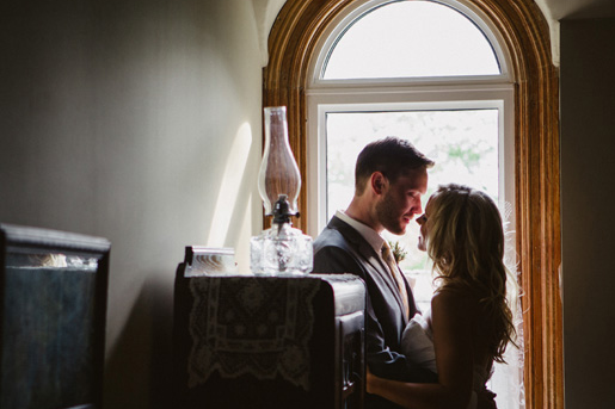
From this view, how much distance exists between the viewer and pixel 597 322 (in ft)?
10.5

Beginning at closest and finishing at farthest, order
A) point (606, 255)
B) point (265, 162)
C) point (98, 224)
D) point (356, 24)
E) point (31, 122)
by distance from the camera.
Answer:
point (31, 122) < point (98, 224) < point (265, 162) < point (606, 255) < point (356, 24)

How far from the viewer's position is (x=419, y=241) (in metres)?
2.64

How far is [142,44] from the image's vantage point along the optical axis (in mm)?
1587

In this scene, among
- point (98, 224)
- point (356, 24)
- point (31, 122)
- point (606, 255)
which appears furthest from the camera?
point (356, 24)

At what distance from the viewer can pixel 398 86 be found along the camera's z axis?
370 cm

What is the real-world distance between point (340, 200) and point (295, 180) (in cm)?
174

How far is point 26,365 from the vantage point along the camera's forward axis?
39.9 inches

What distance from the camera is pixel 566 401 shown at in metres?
3.20

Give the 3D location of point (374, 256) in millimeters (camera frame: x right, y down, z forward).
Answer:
(261, 206, 2634)

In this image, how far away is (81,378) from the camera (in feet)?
4.00

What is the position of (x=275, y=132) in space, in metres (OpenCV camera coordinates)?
(-0.10, -0.21, 2.02)

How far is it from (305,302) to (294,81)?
7.52 ft

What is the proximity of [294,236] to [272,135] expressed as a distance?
35 cm

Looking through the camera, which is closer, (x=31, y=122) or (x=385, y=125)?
(x=31, y=122)

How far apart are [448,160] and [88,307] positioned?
8.92ft

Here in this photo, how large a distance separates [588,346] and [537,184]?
831 millimetres

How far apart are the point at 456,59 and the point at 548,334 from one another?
5.06 feet

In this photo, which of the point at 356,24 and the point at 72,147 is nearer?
the point at 72,147

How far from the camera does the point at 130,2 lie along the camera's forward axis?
1.51 m

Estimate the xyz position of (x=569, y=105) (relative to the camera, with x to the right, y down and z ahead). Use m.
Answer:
(1.26, -0.48, 3.29)

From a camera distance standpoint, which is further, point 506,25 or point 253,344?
point 506,25

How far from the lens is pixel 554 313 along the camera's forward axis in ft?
10.9
